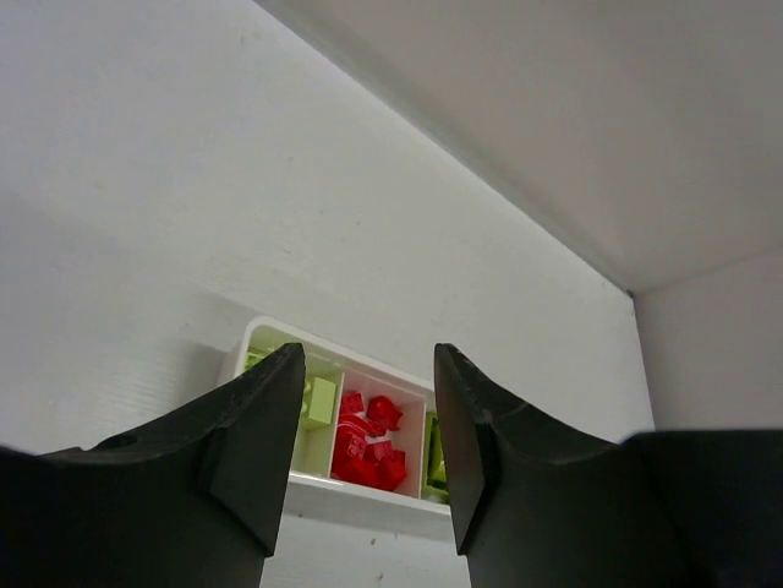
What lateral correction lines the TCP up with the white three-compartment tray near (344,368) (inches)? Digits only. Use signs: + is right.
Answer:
-1.2
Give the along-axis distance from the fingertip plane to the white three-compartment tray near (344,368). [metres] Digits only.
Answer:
0.108
